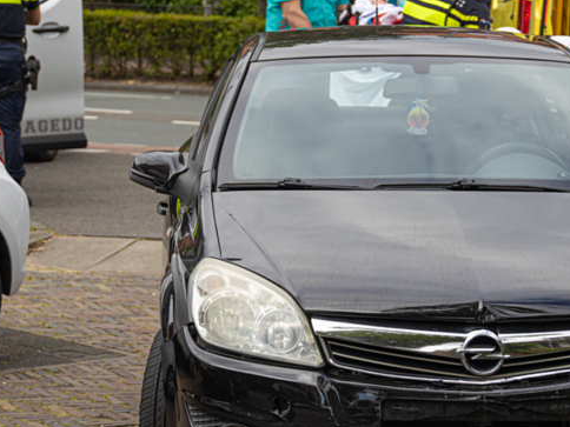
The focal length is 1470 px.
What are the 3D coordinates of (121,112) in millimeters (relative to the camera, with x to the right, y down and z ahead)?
(-2076, -1288, 18828)

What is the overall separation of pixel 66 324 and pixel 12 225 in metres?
1.04

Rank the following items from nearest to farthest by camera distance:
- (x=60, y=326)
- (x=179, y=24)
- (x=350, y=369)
1. (x=350, y=369)
2. (x=60, y=326)
3. (x=179, y=24)

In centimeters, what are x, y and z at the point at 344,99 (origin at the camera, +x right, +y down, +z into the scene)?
(22, -41, 536)

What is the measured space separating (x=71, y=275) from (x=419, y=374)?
5.34 m

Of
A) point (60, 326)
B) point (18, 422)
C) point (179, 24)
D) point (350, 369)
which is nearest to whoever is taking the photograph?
point (350, 369)

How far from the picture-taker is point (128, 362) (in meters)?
6.94

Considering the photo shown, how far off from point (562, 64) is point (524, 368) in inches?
74.8

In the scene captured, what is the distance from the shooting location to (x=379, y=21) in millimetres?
9526

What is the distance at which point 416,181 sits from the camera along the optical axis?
495 cm

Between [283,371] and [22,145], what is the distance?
8266 millimetres

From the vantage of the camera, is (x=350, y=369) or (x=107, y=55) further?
(x=107, y=55)

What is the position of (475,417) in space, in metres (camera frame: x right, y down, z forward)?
(0.52, 0.55, 3.98)

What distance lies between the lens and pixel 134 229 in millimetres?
10326

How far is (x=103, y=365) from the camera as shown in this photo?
690 cm

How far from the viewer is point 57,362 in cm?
694

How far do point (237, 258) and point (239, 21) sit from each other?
19.2 m

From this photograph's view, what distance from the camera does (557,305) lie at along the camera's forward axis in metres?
4.11

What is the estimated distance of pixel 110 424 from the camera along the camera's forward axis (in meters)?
5.90

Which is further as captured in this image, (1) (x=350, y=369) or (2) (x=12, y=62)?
(2) (x=12, y=62)

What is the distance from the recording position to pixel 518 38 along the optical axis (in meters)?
5.96

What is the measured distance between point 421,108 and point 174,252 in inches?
42.8
